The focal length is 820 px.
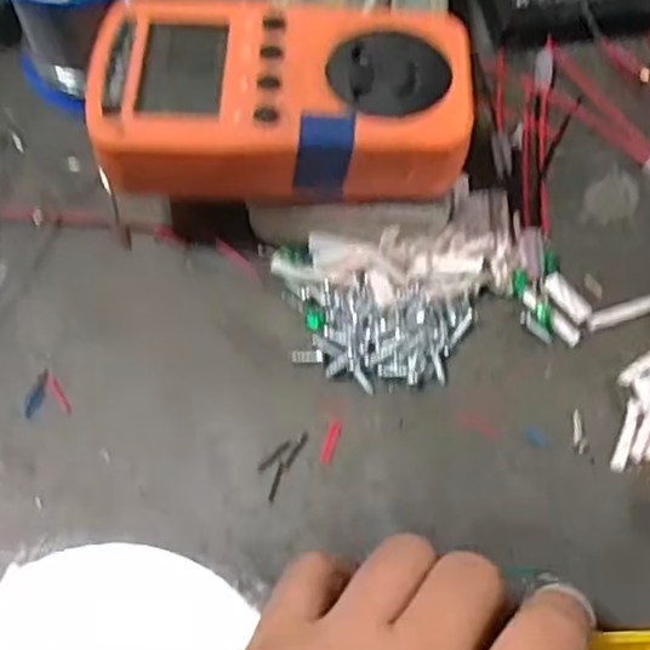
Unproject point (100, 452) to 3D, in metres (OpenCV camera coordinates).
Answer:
(-0.078, 0.045, 0.284)

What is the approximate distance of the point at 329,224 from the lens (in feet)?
0.990

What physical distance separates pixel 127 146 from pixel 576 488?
189mm

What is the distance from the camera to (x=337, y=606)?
207mm

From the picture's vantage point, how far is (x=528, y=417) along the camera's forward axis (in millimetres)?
291

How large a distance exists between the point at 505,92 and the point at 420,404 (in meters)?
0.151

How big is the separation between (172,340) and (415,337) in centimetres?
9.0

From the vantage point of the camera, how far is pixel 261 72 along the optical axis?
273 millimetres

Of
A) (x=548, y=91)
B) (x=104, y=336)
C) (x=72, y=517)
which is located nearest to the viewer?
(x=72, y=517)

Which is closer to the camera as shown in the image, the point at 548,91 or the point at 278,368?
the point at 278,368

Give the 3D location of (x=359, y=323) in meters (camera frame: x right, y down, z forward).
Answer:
(0.013, -0.001, 0.300)

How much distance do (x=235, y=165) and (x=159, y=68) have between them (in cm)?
4.3

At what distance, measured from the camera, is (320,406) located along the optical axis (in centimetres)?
29.0

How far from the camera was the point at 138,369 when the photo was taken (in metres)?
0.298

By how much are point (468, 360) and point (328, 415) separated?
0.185 feet

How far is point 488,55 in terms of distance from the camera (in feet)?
1.214

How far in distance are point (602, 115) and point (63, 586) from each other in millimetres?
280

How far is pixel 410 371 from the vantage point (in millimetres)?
295

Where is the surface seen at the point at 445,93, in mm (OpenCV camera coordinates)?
(40, -77, 272)

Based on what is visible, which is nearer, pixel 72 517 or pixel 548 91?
pixel 72 517

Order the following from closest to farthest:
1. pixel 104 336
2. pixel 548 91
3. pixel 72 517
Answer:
pixel 72 517 < pixel 104 336 < pixel 548 91

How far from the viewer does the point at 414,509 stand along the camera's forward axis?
0.901 feet

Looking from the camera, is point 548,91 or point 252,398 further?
point 548,91
